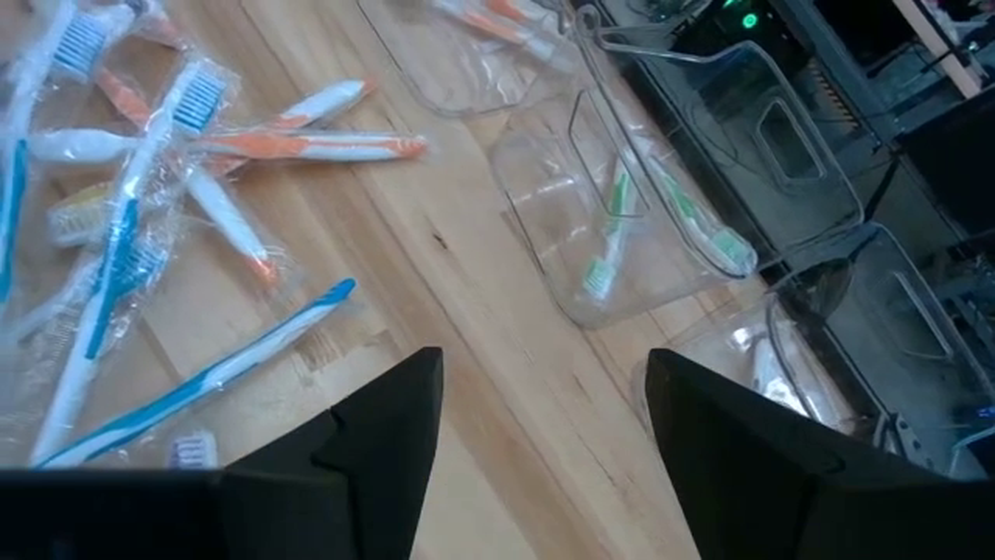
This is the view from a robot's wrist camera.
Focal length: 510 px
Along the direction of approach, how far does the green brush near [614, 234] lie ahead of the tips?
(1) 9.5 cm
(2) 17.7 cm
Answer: (2)
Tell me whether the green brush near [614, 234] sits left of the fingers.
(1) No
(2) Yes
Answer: (1)
